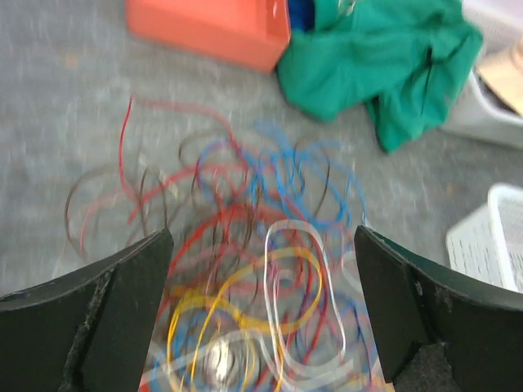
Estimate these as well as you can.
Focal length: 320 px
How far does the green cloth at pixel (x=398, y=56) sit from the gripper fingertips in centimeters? 41.5 cm
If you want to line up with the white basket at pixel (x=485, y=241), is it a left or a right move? right
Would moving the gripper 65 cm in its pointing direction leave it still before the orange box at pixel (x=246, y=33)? no
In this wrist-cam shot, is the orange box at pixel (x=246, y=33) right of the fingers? no
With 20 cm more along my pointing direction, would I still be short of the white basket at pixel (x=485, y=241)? no
